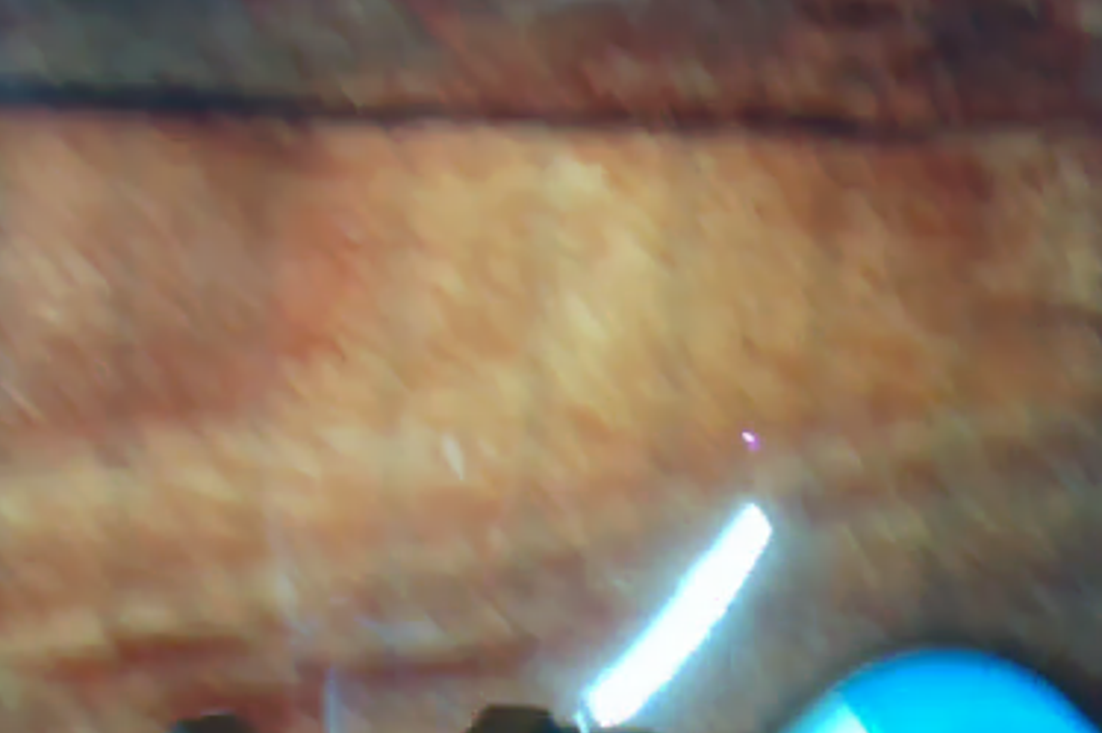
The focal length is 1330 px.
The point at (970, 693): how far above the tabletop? 0.019 m
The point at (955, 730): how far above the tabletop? 0.024 m
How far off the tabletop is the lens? 0.378 m
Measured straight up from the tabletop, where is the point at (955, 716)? 0.023 m
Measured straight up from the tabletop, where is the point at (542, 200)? 0.000 m
